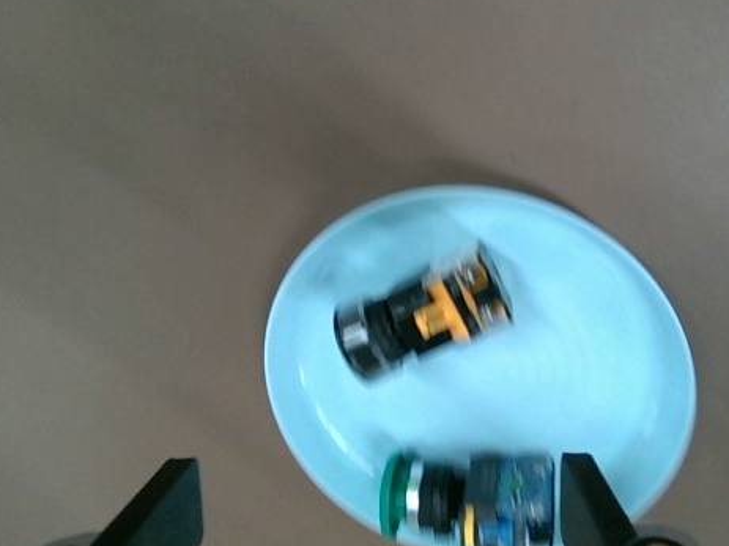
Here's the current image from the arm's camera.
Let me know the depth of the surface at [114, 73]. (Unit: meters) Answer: about 0.27 meters
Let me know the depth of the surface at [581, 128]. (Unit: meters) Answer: about 0.22 meters
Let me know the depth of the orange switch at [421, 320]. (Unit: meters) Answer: about 0.23 meters
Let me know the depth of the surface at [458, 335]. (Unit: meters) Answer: about 0.23 meters
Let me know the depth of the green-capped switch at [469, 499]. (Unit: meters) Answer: about 0.27 meters
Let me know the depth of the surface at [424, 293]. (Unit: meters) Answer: about 0.23 meters
